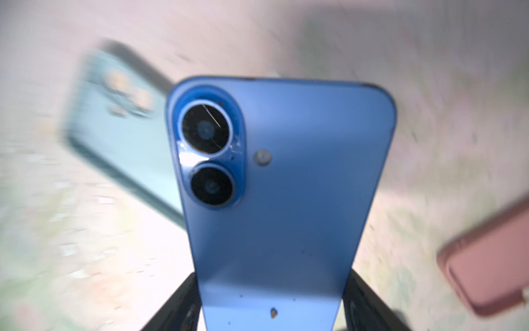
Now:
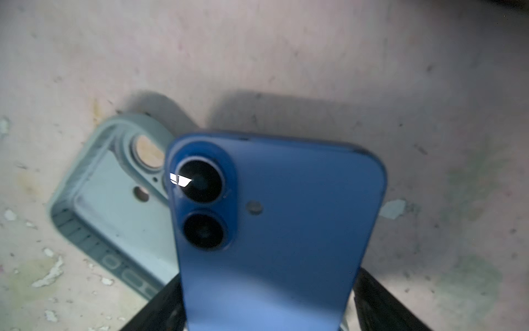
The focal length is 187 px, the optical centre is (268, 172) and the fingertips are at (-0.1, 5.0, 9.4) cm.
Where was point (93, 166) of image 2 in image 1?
[87, 98]
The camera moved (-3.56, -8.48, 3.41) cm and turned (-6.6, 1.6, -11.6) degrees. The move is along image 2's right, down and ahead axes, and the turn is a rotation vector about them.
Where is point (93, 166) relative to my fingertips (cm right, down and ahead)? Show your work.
Match in image 1: (87, 98)
Lens distortion: small
Without the rotation = (87, 98) rotated by (6.6, -1.6, 11.6) degrees = (87, 29)
Shift in y = 29 - 166 = -137 px
Pixels from centre = 29 - 172 = -143 px
Depth = (focal length · move down - pixels from centre · move ahead) / shift = (187 · (-8.48) - (-143) · 3.41) / (-137) = (-1585.76 - (-487.63)) / (-137) = -1098.13 / (-137) = 8.0 cm
Right of the camera = (x - centre x) · depth / focal length = (93 - 268) · 8.0 / 187 = -7.5 cm
Down from the camera = (y - centre y) · depth / focal length = (166 - 172) · 8.0 / 187 = -0.3 cm
Offset = (right, down, depth) - fingertips = (-7.5, -0.3, 8.0) - (-0.1, 5.0, 9.4) = (-7.4, -5.3, -1.4) cm
Between the fingers? no
